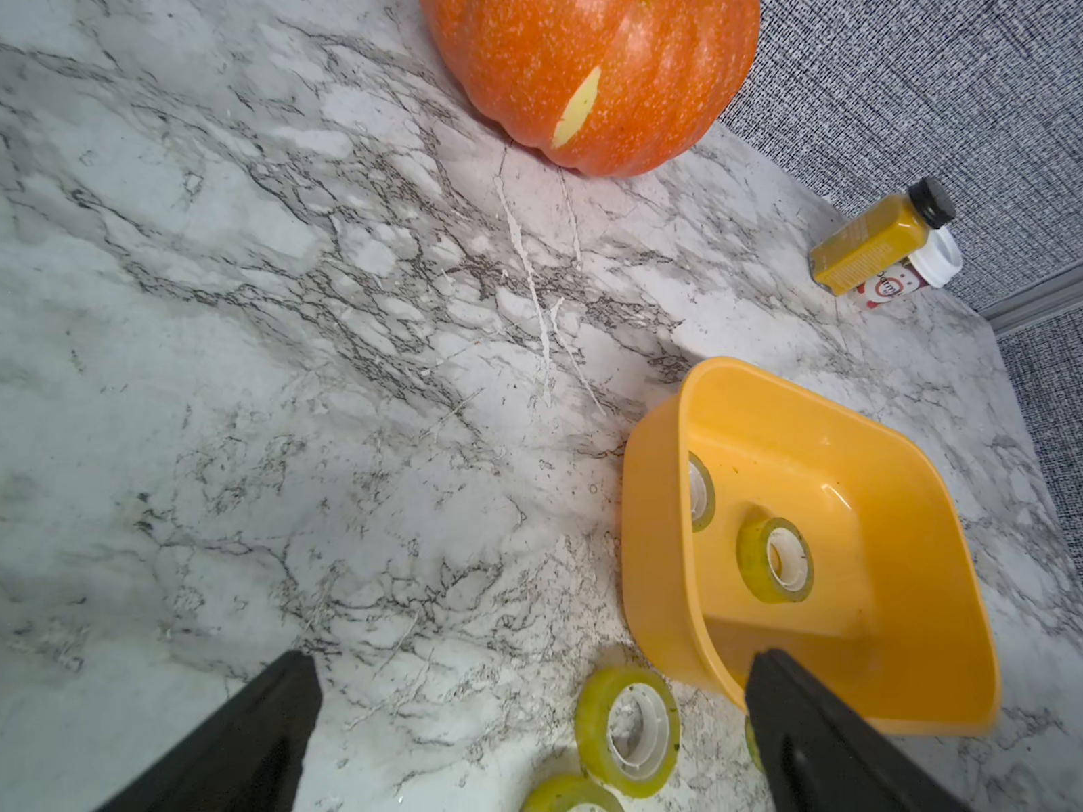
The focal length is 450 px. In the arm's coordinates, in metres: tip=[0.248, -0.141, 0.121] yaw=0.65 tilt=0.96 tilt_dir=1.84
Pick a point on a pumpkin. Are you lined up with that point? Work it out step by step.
Pumpkin: at (608, 82)
Going straight down, the gripper lands at: (400, 645)
Gap right in the picture ≈ 0.066 m
Gap up in the picture ≈ 0.257 m
Picture right, in the arm's axes = (cos(yaw), sin(yaw)) = (cos(0.65), sin(0.65)) = (0.796, 0.605)
Picture up, in the arm's axes = (-sin(yaw), cos(yaw)) = (-0.605, 0.796)
Move = gap right × picture right + gap up × picture up = 0.066 × (0.796, 0.605) + 0.257 × (-0.605, 0.796) = (-0.103, 0.245) m
New position = tip + move = (0.248, -0.141) + (-0.103, 0.245) = (0.145, 0.104) m
Length of the move = √((-0.103)² + 0.245²) = 0.266 m
Lined up (within 0.02 m)? 0.266 ≥ 0.02, so no
